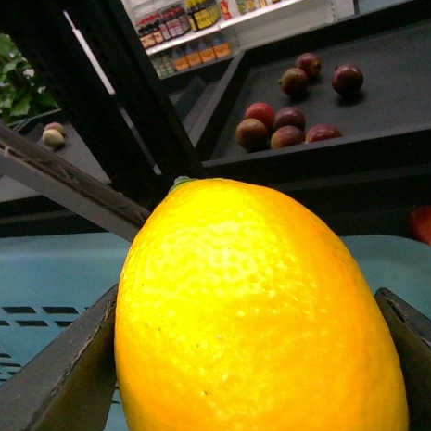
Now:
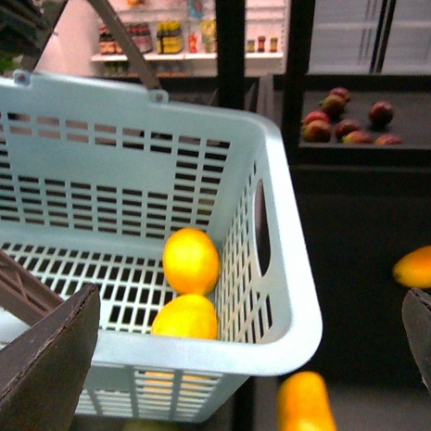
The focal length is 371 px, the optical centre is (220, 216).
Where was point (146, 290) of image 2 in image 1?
out of view
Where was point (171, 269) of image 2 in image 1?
out of view
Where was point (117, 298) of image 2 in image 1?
out of view
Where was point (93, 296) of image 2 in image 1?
on the gripper
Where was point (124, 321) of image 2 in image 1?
out of view
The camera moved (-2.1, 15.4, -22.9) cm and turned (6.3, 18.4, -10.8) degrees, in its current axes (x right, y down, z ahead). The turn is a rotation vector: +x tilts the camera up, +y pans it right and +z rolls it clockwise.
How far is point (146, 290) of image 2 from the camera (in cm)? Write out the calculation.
Same point in image 1: out of view, so can't triangulate
Estimated depth ≈ 43.9 cm
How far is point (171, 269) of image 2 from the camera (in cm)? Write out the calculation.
Same point in image 1: out of view, so can't triangulate
Estimated depth ≈ 40.0 cm
